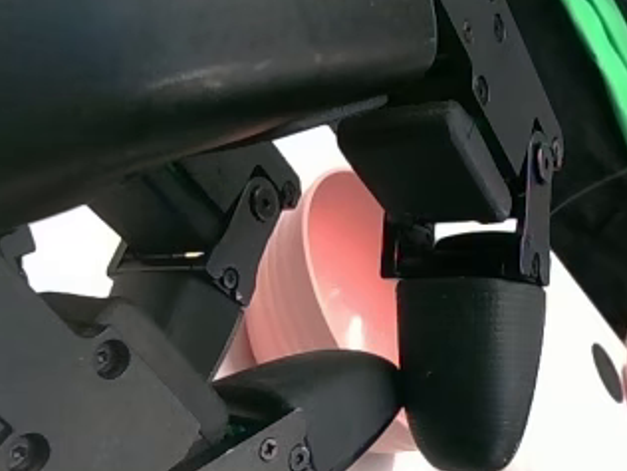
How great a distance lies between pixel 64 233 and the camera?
27.4cm

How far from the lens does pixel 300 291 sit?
0.28m

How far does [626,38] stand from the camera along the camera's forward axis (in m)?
0.95

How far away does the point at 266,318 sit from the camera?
0.971 feet

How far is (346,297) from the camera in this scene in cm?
36.6

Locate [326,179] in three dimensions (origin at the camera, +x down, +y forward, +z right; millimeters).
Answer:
(-22, 315, 6)

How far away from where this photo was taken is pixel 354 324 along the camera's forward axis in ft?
1.21

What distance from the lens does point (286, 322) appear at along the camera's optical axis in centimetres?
28.6

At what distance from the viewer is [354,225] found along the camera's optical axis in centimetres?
35.6

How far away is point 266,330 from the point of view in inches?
11.65

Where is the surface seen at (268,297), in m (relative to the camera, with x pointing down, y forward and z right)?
(0.023, 0.295, -0.016)

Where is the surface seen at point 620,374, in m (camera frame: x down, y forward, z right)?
(0.132, 0.707, 0.290)
